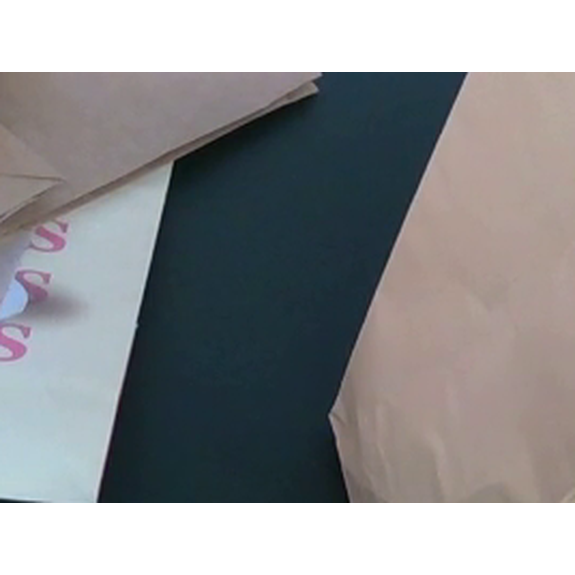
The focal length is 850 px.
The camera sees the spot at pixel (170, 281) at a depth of 42.2 cm.
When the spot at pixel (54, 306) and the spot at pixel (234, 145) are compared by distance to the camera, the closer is the spot at pixel (54, 306).
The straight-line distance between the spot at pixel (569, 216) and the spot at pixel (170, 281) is 26.4 cm.
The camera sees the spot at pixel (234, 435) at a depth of 37.3 cm.
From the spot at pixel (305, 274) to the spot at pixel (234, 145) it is 9.9 cm.
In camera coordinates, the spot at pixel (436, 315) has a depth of 25.5 cm.
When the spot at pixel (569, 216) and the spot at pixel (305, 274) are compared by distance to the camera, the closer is the spot at pixel (569, 216).
